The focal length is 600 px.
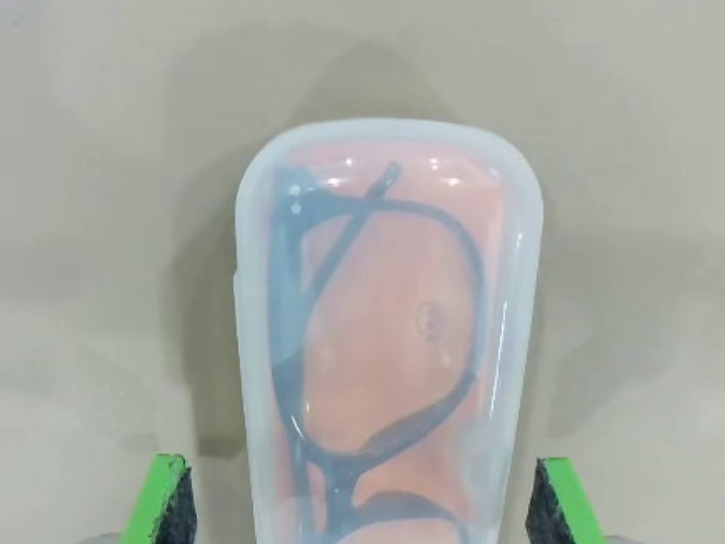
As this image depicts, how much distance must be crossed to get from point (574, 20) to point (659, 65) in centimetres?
2.6

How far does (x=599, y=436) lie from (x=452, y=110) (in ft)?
0.341

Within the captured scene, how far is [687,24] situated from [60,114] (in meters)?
0.156

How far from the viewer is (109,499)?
16.3cm

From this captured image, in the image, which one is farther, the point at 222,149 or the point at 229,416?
the point at 229,416

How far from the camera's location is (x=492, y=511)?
0.160 m

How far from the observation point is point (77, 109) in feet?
0.423

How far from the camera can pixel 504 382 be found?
149mm

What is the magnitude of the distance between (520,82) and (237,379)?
0.335ft

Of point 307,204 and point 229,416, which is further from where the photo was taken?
point 229,416

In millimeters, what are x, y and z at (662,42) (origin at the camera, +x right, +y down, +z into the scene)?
(75, -59, 132)

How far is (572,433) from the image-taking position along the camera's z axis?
0.165 metres

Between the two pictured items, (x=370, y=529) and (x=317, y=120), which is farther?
(x=370, y=529)

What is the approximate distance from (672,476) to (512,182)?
11.7 centimetres

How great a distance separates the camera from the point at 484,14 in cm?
12.9

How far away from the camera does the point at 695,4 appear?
129 millimetres

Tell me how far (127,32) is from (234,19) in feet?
0.082

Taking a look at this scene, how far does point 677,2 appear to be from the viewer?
0.128m

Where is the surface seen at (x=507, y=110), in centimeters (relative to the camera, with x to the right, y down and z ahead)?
(3.4, -3.8, 13.6)

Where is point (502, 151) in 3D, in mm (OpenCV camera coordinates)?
(32, -28, 136)

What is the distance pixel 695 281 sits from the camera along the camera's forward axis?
15.2cm
